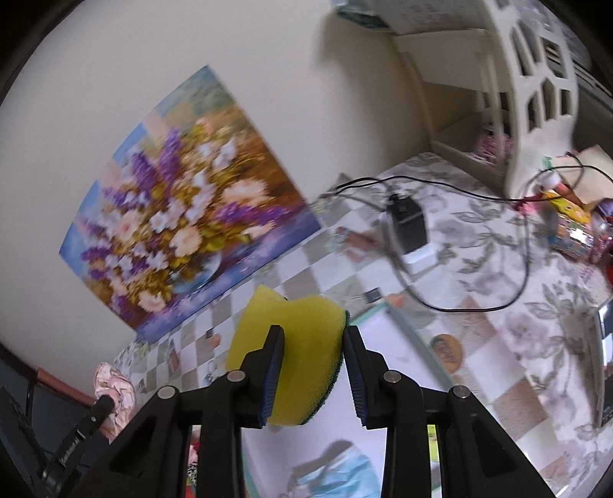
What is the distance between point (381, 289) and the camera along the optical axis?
330 mm

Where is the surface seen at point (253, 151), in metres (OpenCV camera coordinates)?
(-0.101, -0.206, 0.365)

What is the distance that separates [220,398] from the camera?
62 millimetres

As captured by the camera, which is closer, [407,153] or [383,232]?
[383,232]

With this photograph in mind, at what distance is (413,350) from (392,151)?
443 millimetres

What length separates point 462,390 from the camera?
0.06 m

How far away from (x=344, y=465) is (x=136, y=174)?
1.843 ft

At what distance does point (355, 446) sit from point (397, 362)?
117 millimetres

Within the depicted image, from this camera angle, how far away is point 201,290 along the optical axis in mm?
491

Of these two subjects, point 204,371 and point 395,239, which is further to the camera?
point 204,371

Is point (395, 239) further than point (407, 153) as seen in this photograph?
No

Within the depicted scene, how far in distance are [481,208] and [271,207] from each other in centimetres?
37.9

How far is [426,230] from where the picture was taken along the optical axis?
27.6 cm

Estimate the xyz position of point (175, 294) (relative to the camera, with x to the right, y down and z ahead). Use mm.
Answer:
(-318, 58, 486)

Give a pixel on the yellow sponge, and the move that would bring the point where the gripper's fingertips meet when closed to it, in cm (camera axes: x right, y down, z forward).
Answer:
(290, 344), offset (-1.1, 0.2, -1.2)

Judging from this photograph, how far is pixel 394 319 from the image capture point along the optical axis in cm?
29.1

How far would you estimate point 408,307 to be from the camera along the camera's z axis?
29.6 centimetres

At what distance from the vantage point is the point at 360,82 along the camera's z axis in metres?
0.36
